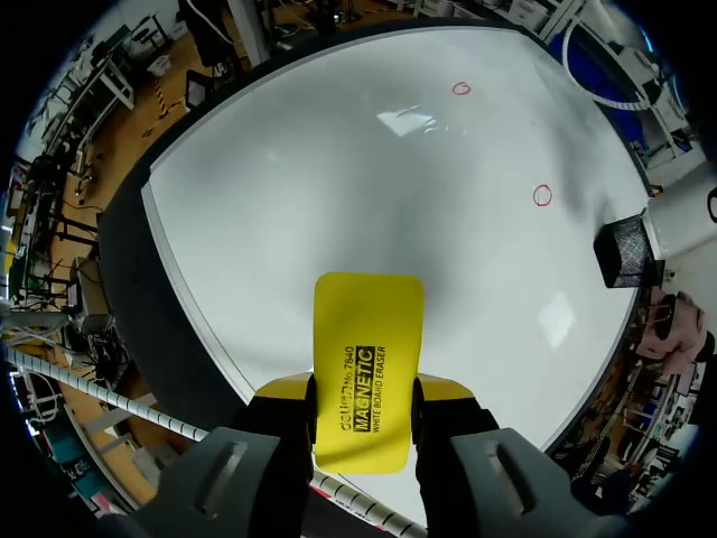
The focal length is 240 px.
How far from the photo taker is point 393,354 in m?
0.09

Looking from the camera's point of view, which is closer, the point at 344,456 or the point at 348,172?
the point at 344,456

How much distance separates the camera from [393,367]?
9.0 centimetres

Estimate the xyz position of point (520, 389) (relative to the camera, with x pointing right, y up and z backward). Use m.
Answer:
(0.155, -0.114, -0.176)

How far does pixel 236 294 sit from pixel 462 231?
0.20 m

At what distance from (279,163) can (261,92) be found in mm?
118

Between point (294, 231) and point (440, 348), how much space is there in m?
0.15

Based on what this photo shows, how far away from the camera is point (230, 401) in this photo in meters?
0.17

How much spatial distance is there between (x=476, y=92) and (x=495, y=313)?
263 mm

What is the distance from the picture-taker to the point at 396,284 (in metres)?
0.10

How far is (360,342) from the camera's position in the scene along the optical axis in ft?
0.30

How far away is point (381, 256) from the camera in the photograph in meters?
0.18

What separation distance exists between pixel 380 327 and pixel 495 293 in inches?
5.54

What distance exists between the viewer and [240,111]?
0.620 ft

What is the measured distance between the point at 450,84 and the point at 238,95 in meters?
0.26

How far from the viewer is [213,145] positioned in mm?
184

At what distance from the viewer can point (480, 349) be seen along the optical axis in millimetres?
178

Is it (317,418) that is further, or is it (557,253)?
(557,253)

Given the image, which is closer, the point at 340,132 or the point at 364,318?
the point at 364,318

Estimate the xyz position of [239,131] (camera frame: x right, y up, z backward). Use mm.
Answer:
(-130, 148, -187)

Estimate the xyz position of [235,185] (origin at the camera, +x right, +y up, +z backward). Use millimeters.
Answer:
(-117, 81, -182)
